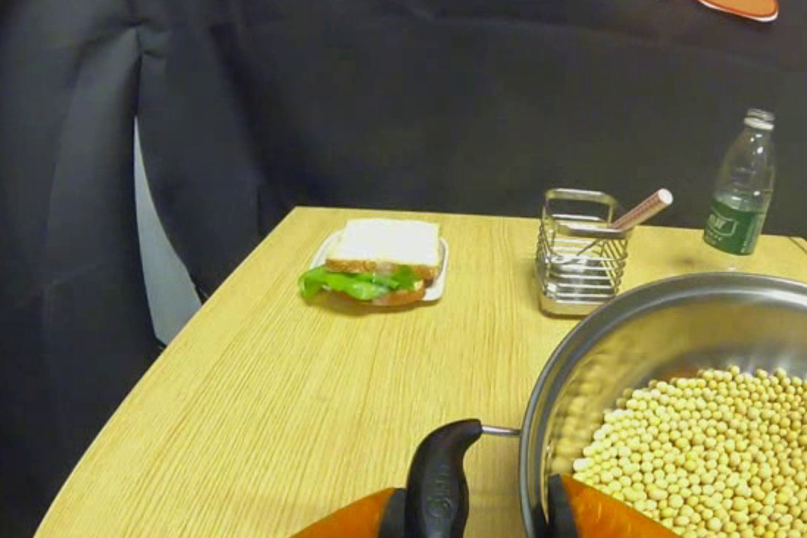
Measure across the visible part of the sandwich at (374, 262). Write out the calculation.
Actual size ≈ 11.2 cm
Edges: (322, 262), (441, 262)
Size in the image = 441 - 322 = 119 px
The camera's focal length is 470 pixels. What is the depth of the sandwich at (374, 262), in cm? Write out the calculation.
Distance from the camera = focal length × actual size / size in the image = 470 × 11.2 / 119 = 44.2 cm
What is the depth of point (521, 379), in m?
0.361
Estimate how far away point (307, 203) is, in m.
0.755
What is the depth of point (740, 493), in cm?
17.8
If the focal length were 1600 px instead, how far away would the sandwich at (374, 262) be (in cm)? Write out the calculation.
Distance from the camera = focal length × actual size / size in the image = 1600 × 11.2 / 119 = 150.6 cm
